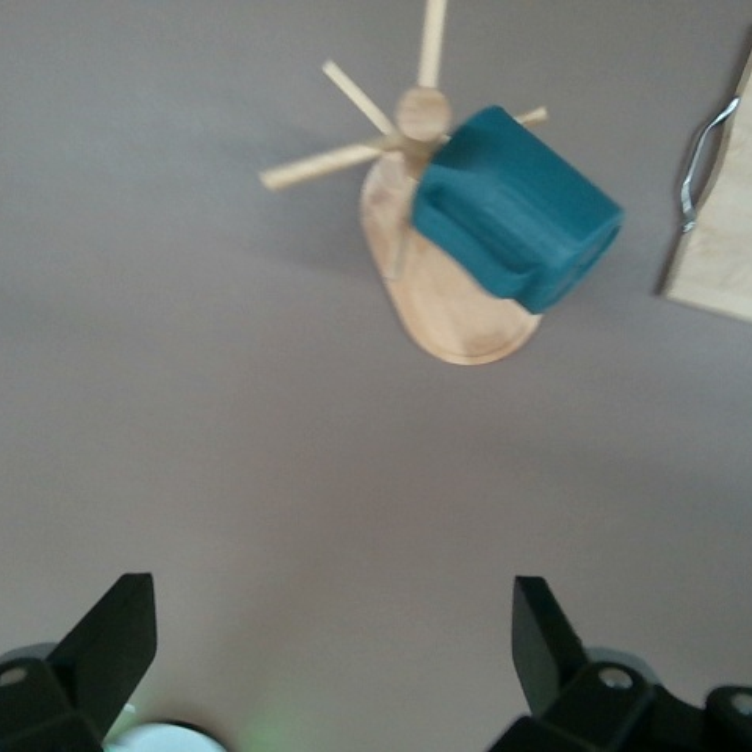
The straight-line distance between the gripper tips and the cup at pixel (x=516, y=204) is 0.239 meters.
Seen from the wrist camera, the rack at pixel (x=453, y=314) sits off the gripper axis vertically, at 0.091 meters up.
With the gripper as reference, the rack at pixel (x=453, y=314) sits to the right.
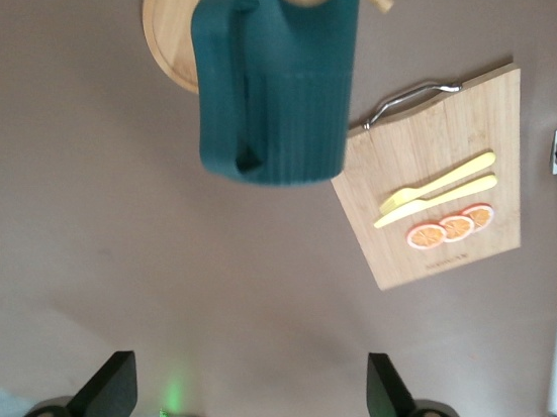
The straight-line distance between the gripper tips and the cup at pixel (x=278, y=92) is 0.123 meters.
